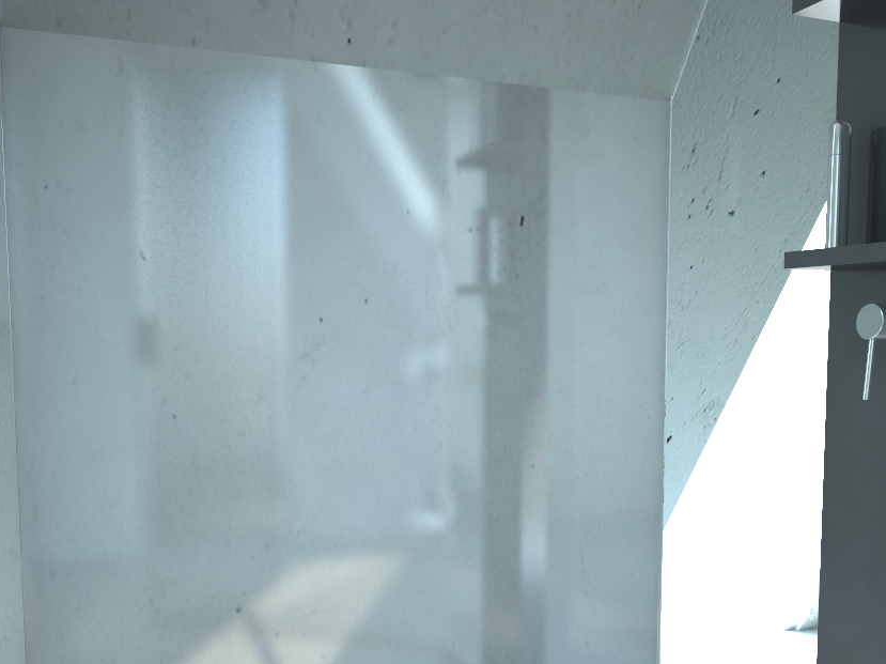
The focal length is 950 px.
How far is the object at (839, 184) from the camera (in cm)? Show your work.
Opposite edges: (840, 121), (836, 247)
Actual size ≈ 14.5 cm
Size in the image = sqrt((840 - 836)^2 + (247 - 121)^2) = 126 px
Depth = focal length * actual size / size in the image = 950 * 14.5 / 126 = 109.3 cm
